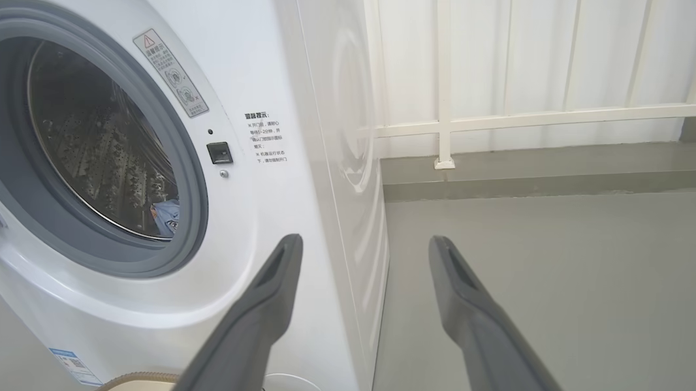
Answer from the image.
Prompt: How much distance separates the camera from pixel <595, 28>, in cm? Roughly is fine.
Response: 100cm.

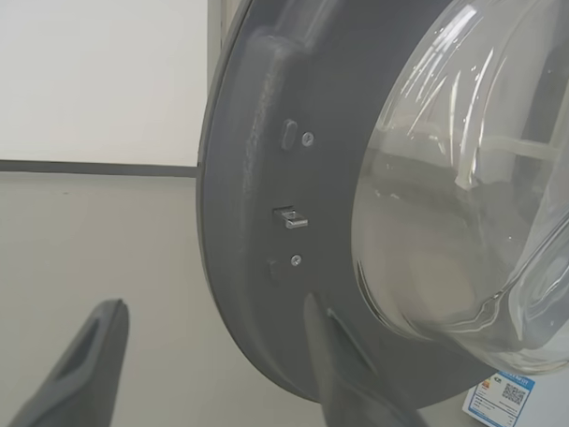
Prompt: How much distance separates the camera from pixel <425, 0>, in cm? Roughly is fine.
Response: 27cm.

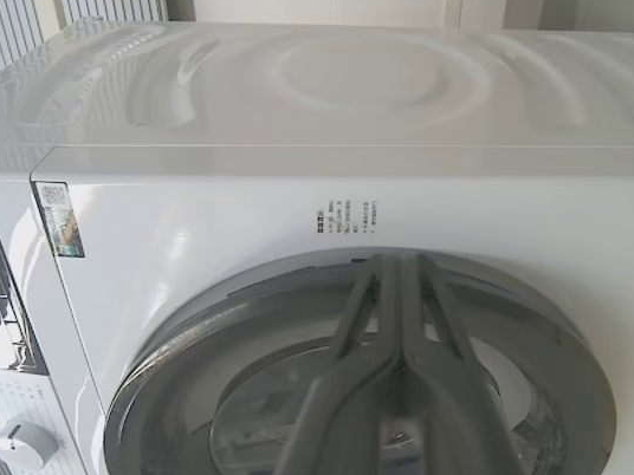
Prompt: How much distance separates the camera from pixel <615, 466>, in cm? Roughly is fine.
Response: 61cm.

